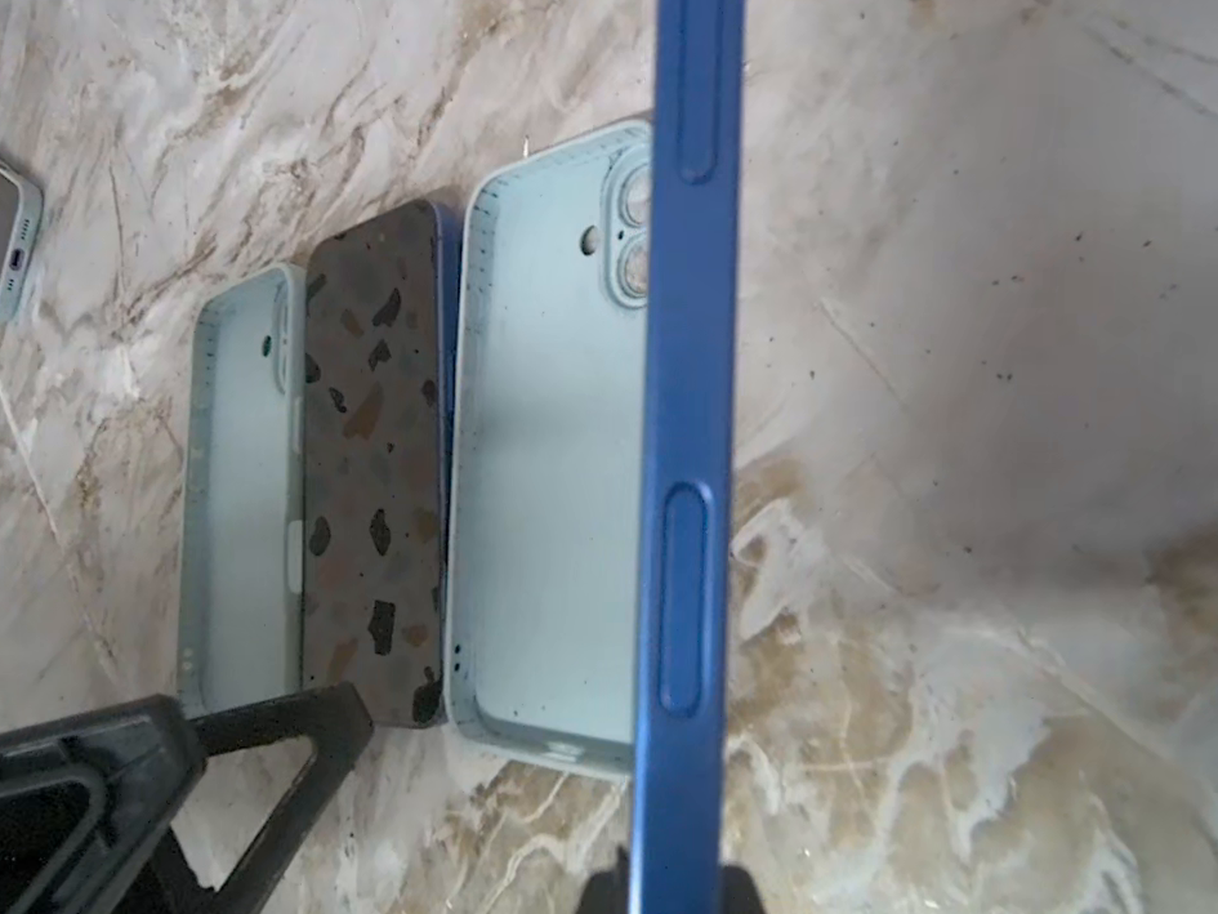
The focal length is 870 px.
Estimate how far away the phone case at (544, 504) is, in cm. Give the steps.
True size ≈ 15.6 cm
Opposite edges: (537, 762), (556, 148)
Size in pixels = sqrt((556 - 537)^2 + (762 - 148)^2) = 614 px
Depth = focal length * true size / size in pixels = 870 * 15.6 / 614 = 22.1 cm
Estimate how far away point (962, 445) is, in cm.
17.2
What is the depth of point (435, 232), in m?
0.258
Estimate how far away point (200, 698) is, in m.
0.322
